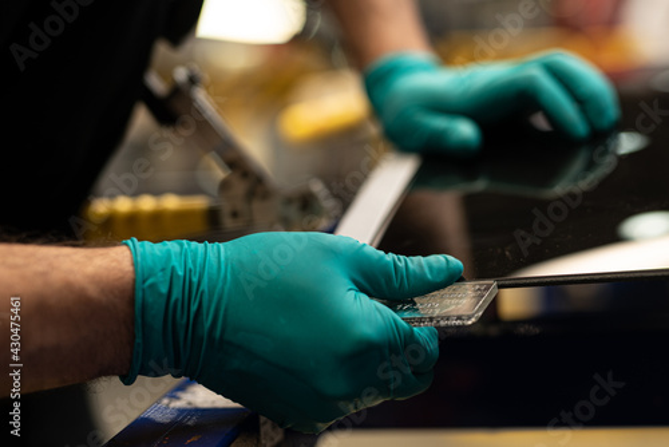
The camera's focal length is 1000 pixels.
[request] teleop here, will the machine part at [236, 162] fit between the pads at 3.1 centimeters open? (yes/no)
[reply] no
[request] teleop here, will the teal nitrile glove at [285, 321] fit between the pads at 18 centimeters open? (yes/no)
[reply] yes
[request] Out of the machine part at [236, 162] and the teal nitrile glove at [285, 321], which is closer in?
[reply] teal nitrile glove
